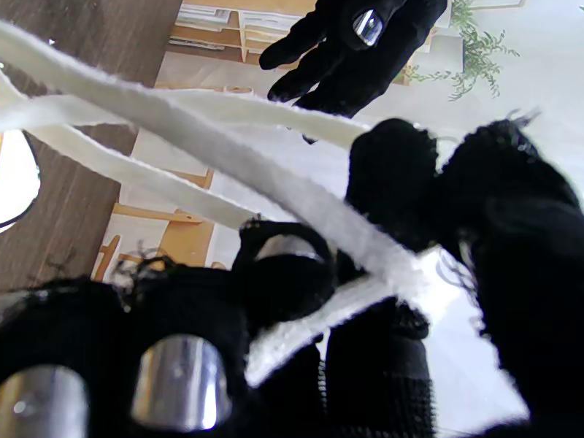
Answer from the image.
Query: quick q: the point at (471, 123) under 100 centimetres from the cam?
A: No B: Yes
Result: B: Yes
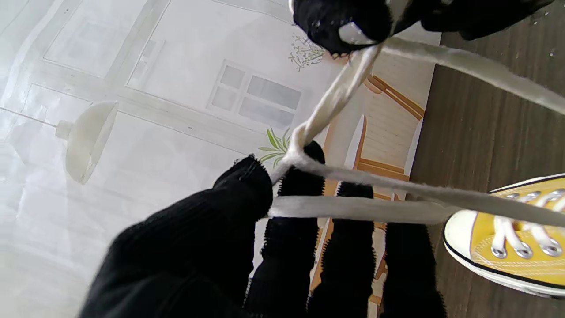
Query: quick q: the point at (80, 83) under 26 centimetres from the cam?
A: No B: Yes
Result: A: No
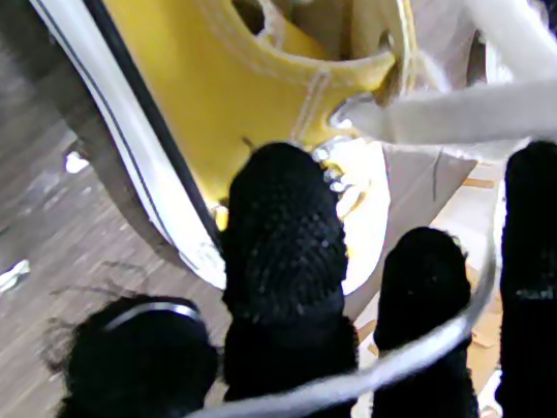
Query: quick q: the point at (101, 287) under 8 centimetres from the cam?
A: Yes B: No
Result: B: No
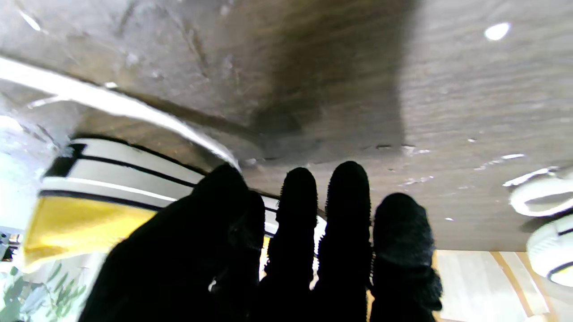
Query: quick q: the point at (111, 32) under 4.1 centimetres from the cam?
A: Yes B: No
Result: B: No
